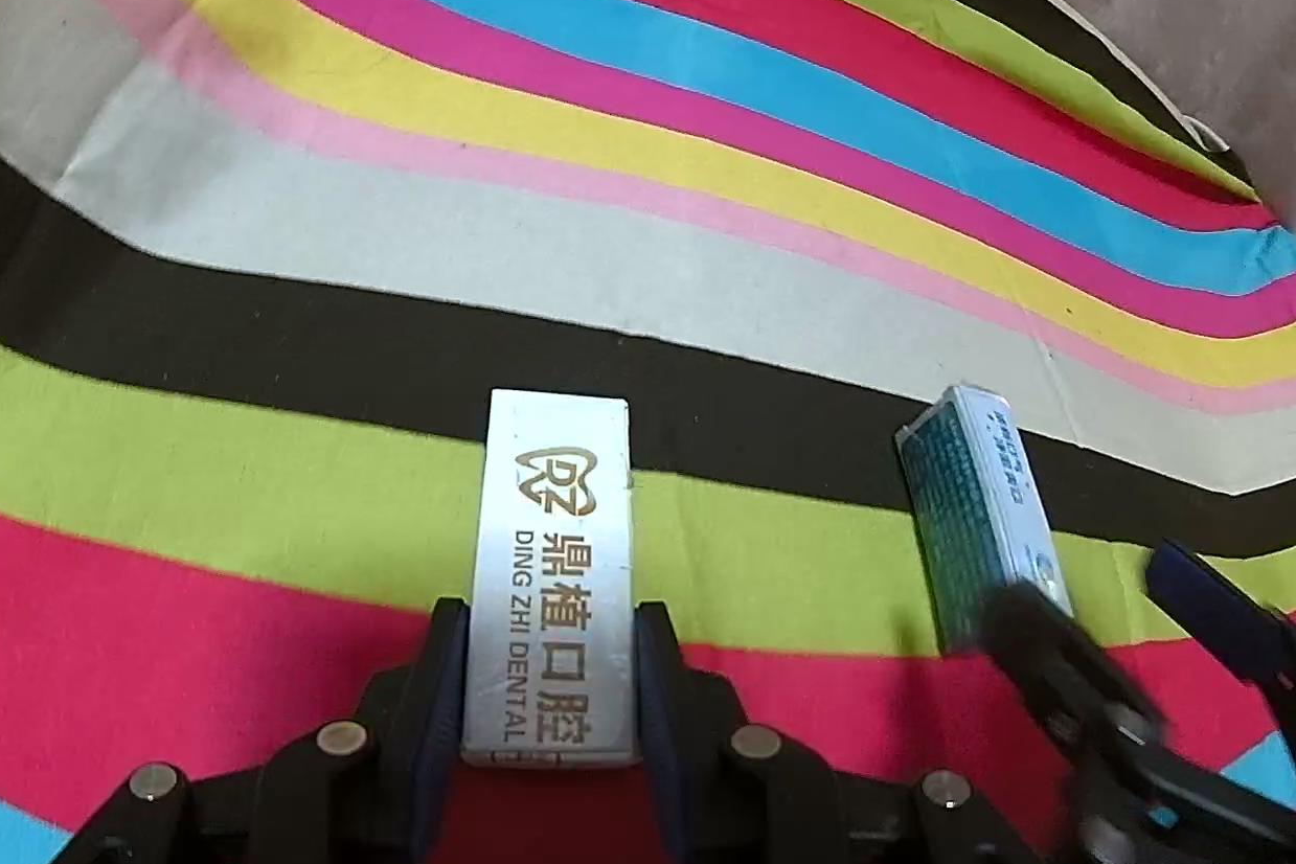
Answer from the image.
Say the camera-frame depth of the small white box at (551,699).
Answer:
approximately 104 millimetres
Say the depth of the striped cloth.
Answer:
approximately 162 millimetres
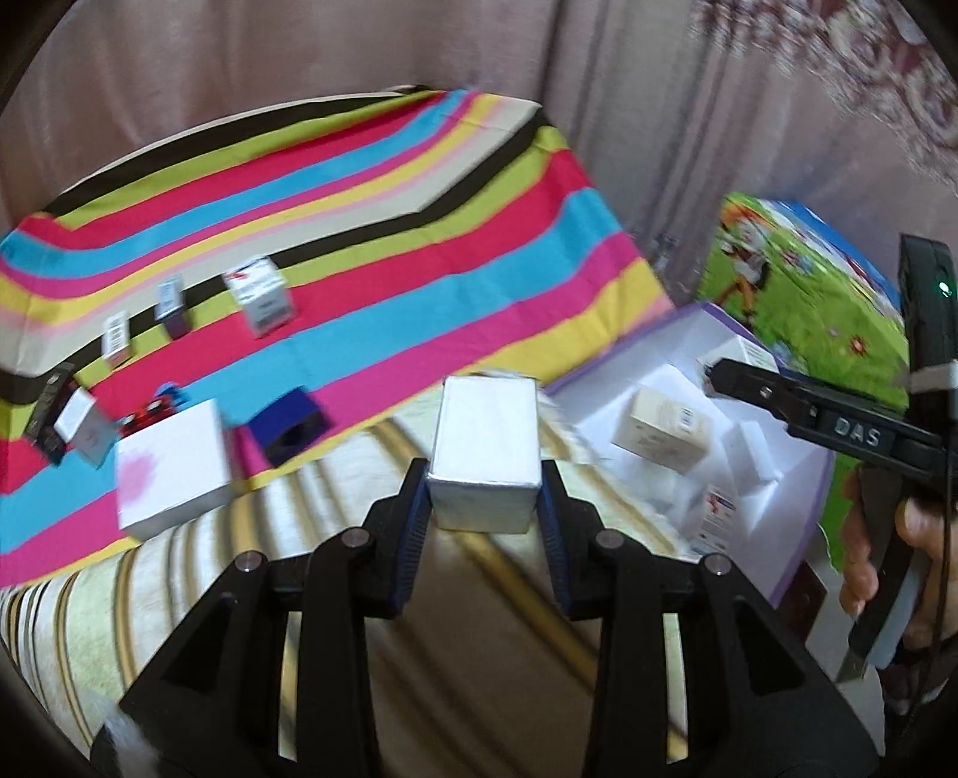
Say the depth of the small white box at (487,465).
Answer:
approximately 107 millimetres
